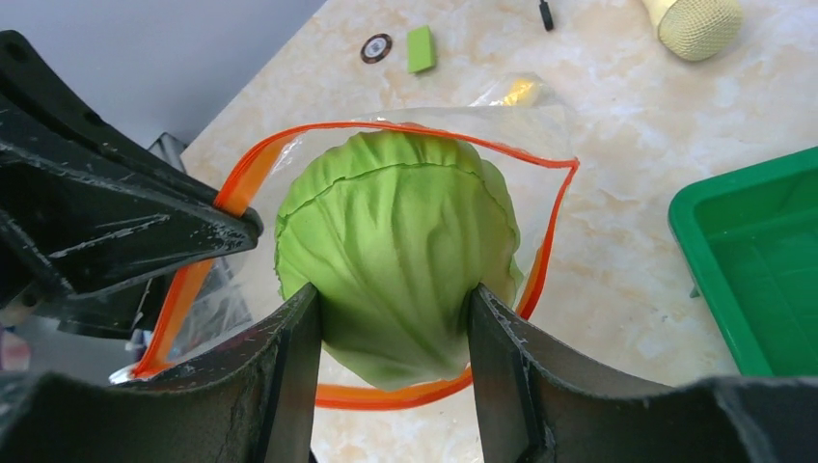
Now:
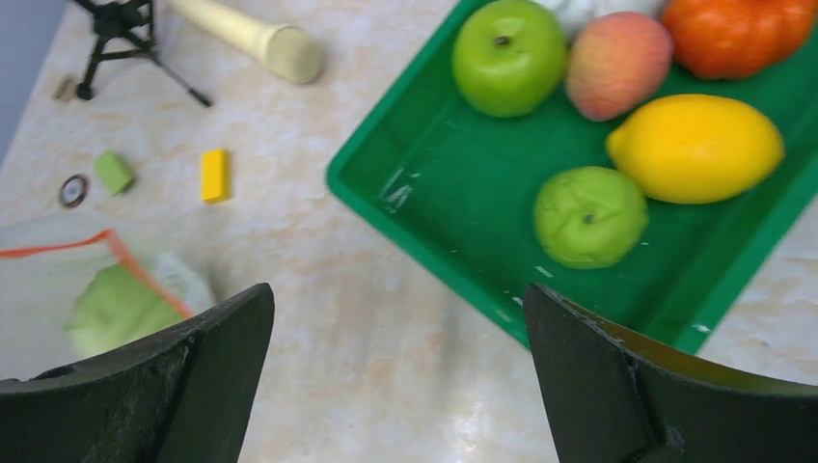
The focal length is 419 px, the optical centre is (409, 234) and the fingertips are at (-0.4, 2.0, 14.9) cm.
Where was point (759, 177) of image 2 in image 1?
out of view
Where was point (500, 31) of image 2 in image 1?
out of view
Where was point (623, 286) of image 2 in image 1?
out of view
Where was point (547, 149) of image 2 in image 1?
out of view
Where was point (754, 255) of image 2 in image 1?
out of view
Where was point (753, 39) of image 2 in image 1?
out of view
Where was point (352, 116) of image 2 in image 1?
[721, 128]
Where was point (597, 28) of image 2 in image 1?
out of view
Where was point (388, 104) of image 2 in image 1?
out of view
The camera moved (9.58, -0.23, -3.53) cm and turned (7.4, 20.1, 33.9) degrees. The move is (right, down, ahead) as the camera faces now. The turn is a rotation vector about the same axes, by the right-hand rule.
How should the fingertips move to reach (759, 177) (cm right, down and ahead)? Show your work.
Match in image 1: out of view, so can't triangulate
Depth by eye ≈ 23.4 cm
Right of the camera ≈ 19.9 cm
Down from the camera ≈ -3.2 cm
From the fingertips = (right, down, depth) - fingertips = (19.9, -3.2, 23.4) - (-0.4, 2.0, 14.9) = (20.3, -5.2, 8.5) cm
Between the fingers? no
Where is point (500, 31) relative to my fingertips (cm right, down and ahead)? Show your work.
Match in image 1: out of view, so can't triangulate
Depth by eye ≈ 27.2 cm
Right of the camera ≈ 6.0 cm
Down from the camera ≈ -13.3 cm
From the fingertips = (right, down, depth) - fingertips = (6.0, -13.3, 27.2) - (-0.4, 2.0, 14.9) = (6.4, -15.3, 12.3) cm
Between the fingers? no
